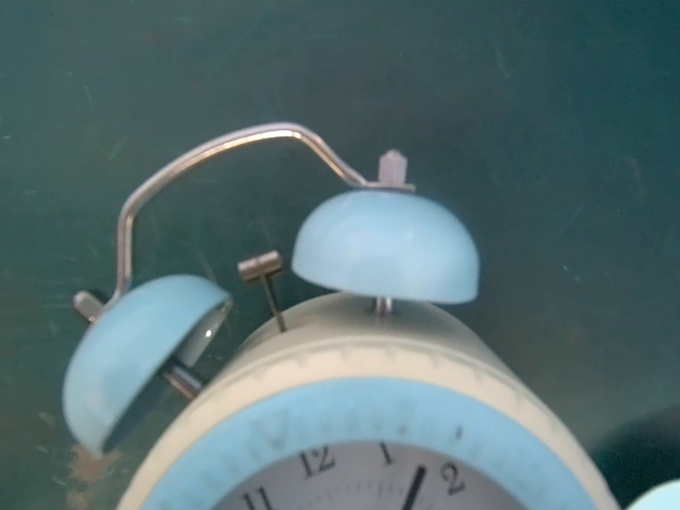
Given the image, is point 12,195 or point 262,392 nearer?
point 262,392

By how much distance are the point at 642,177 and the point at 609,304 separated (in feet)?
0.127

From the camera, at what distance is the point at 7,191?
0.449 ft

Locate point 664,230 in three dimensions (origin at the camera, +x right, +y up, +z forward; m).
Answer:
(0.102, 0.007, 0.131)

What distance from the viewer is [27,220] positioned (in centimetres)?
13.6

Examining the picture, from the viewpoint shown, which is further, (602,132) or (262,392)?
(602,132)

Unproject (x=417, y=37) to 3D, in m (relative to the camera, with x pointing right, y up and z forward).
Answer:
(0.025, 0.063, 0.138)

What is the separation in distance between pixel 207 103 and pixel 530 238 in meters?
0.108

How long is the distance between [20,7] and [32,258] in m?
0.073

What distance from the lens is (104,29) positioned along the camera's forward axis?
14.0cm

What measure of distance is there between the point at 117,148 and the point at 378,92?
8.3cm

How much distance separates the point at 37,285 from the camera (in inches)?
5.29

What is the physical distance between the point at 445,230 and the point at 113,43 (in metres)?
0.121

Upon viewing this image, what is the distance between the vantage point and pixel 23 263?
0.443 feet

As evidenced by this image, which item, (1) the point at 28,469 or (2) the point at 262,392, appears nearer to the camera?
(2) the point at 262,392

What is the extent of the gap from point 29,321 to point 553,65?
0.591 feet

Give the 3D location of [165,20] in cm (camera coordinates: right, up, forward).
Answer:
(-5.4, 6.7, 14.0)

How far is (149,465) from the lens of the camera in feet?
0.195

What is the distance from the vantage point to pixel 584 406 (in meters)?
0.126

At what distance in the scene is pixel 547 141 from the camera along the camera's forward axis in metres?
0.134

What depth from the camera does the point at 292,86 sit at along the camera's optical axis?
137mm
